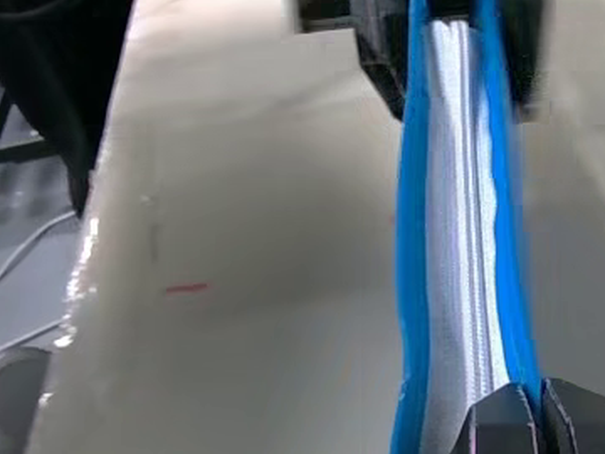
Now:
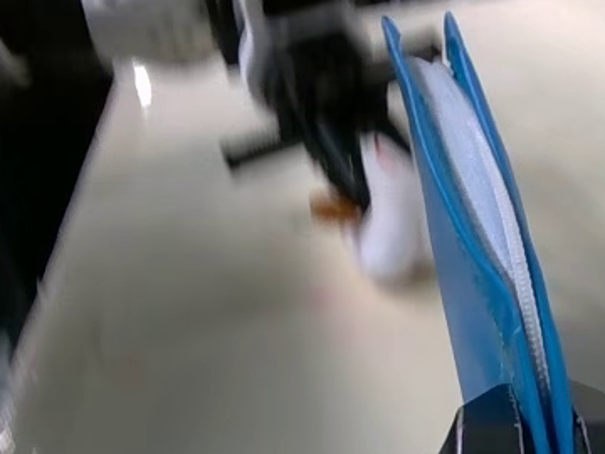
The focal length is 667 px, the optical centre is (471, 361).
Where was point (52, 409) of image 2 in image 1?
[116, 329]
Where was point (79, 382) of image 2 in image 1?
[142, 297]
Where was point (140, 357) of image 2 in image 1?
[205, 271]
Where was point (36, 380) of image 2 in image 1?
[96, 290]
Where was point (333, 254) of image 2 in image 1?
hidden
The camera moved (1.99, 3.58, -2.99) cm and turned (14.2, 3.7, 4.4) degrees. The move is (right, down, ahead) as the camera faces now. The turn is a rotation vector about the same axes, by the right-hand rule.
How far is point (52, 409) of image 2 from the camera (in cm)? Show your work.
Same point in image 1: (116, 329)
Lens distortion: small
Corrected for the turn = (116, 329) rotated by (-14.2, -3.7, -4.4) degrees = (54, 529)
Disparity in y = 529 − 409 = 120 px
Pixels from centre = 529 − 361 = 168 px
Depth = (focal length × move down − pixels from centre × move ahead) ÷ disparity = (667 × 3.58 − 168 × (-2.99)) ÷ 120 = (2387.86 − (-502.32)) ÷ 120 = 2890.18 ÷ 120 = 24.1 cm
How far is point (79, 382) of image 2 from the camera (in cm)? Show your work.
Same point in image 1: (142, 297)
Lens distortion: small
Corrected for the turn = (142, 297) rotated by (-14.2, -3.7, -4.4) degrees = (84, 492)
Disparity in y = 492 − 382 = 110 px
Pixels from centre = 492 − 361 = 131 px
Depth = (focal length × move down − pixels from centre × move ahead) ÷ disparity = (667 × 3.58 − 131 × (-2.99)) ÷ 110 = (2387.86 − (-391.69)) ÷ 110 = 2779.55 ÷ 110 = 25.3 cm
